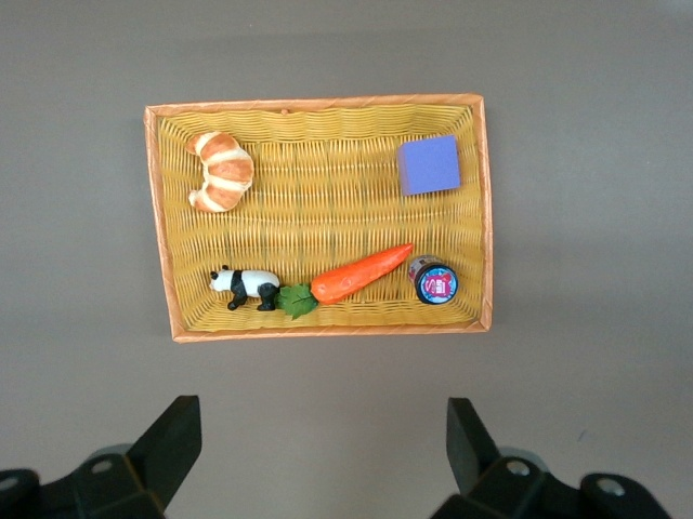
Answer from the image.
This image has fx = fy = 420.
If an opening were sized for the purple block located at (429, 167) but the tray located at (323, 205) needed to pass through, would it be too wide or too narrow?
Too narrow.
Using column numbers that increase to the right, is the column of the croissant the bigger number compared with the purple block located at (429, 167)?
No.
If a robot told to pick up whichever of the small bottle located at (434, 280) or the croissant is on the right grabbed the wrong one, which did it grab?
The croissant.
